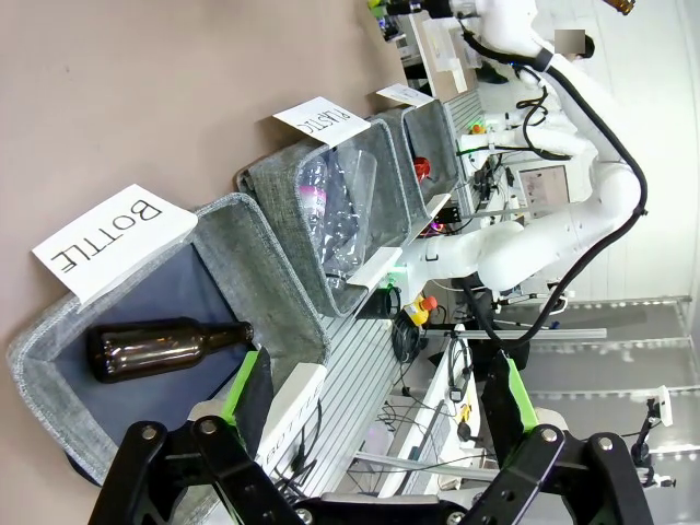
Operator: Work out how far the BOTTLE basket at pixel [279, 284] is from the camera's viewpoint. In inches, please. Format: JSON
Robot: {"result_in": 17.4}
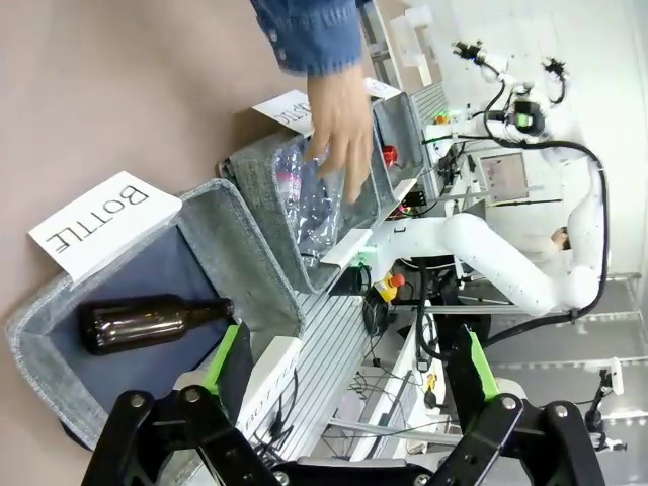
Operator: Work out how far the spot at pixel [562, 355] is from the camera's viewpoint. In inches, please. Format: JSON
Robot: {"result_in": 97.5}
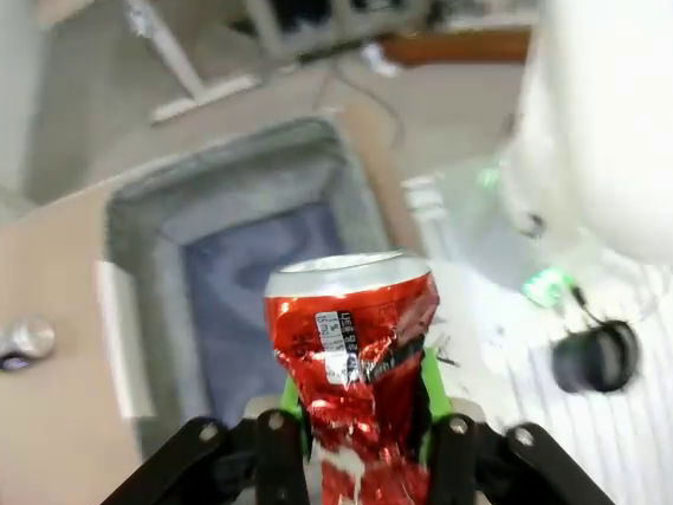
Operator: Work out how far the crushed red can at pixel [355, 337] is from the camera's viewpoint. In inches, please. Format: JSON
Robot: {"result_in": 4.2}
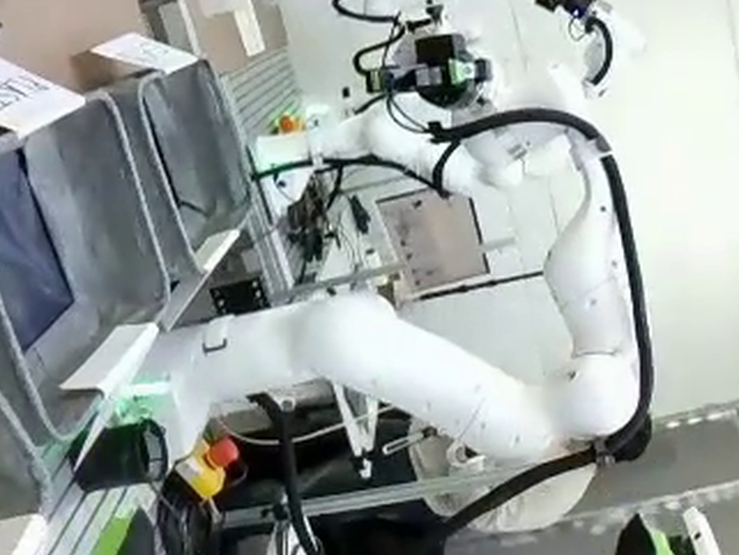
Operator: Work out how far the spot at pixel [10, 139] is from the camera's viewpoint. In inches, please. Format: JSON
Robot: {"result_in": 21.7}
